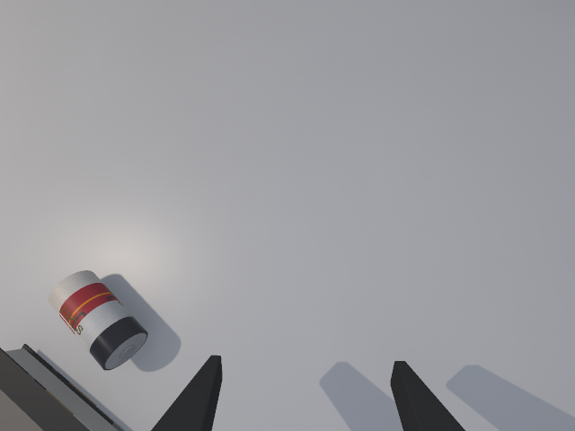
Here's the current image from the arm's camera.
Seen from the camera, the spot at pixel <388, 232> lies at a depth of 0.181 metres.
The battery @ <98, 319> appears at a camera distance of 0.179 metres.
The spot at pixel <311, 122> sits 0.203 metres from the camera.
